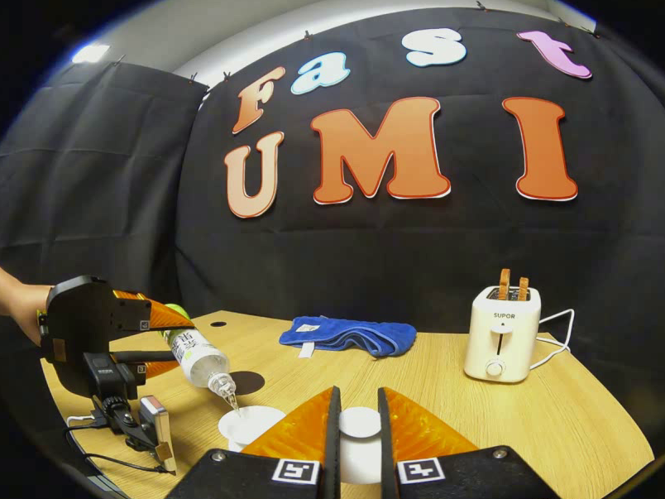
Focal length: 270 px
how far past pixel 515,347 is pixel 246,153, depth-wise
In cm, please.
59.0
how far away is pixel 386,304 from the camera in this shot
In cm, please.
64.5
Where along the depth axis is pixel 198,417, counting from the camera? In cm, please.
28.4
